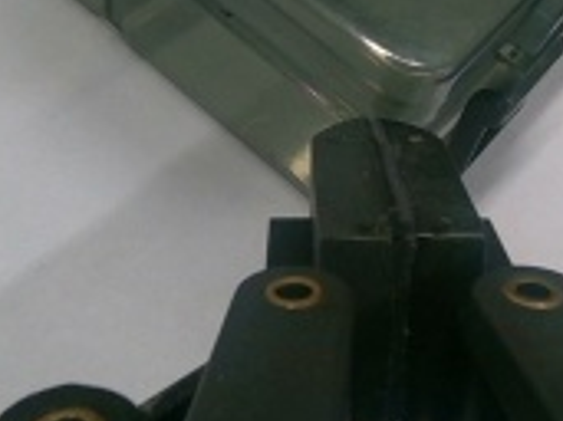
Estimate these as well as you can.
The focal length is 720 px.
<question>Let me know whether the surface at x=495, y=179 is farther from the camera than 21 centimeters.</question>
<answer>Nope</answer>
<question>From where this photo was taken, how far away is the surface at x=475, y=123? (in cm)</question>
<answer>The camera is 12.8 centimeters from the surface at x=475, y=123.</answer>
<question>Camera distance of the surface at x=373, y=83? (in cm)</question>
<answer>It's about 10.3 centimeters away.</answer>
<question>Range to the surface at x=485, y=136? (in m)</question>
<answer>Looks like 0.140 meters.</answer>
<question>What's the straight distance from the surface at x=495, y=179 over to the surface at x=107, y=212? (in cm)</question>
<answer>8.0 centimeters</answer>
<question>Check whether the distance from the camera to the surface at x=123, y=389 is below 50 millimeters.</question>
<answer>Nope</answer>
